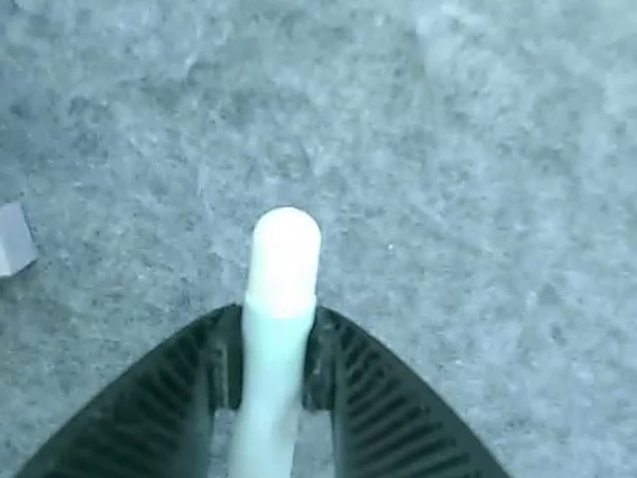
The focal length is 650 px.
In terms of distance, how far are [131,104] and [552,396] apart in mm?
134

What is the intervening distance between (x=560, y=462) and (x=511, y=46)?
114 mm

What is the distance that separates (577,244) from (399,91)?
0.196 feet

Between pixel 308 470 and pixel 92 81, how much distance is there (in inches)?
4.71

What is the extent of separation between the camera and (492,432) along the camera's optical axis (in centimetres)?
18.2

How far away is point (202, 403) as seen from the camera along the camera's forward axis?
0.343 feet

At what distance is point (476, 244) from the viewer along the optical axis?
6.52 inches

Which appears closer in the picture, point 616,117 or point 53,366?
point 616,117

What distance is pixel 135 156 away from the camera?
0.161m

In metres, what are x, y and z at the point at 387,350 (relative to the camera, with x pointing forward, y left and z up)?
(0.116, -0.012, -0.020)

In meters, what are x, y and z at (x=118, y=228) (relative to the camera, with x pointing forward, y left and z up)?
(0.167, 0.052, 0.003)

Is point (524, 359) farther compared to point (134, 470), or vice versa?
point (524, 359)

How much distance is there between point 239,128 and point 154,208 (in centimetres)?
3.0

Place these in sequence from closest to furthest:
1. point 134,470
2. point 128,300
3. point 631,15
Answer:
point 134,470, point 631,15, point 128,300

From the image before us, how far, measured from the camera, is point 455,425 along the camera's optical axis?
0.317 feet

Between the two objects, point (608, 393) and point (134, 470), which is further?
point (608, 393)

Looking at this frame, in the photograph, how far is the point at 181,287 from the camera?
172 millimetres

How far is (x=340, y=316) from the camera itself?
12.7 cm

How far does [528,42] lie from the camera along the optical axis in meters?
0.150

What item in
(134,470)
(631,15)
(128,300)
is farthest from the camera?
(128,300)

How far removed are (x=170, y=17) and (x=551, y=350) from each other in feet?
0.421

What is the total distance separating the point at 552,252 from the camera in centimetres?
16.6

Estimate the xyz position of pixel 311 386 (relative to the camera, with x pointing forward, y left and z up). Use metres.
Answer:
(0.121, 0.001, -0.027)
